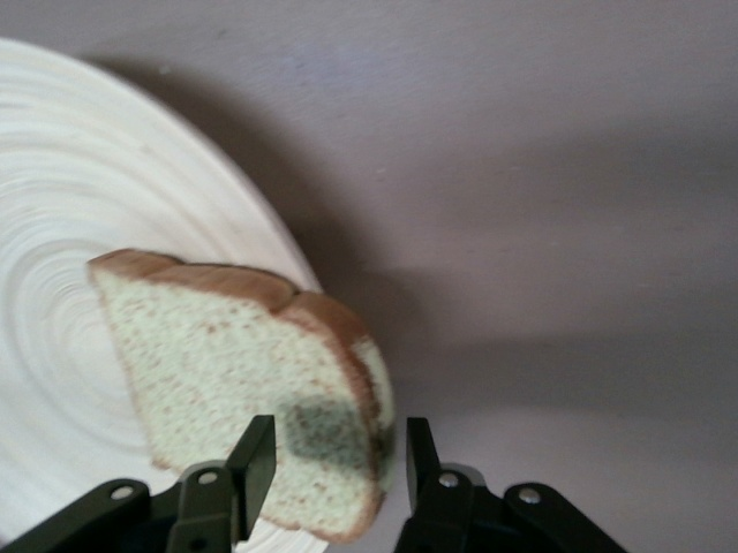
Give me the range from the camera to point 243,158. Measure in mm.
194 mm
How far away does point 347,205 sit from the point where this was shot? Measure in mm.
188 mm
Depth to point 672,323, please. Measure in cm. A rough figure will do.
17 cm
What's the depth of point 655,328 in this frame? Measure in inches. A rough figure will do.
7 in
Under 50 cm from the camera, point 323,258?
yes
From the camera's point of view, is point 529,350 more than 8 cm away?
yes
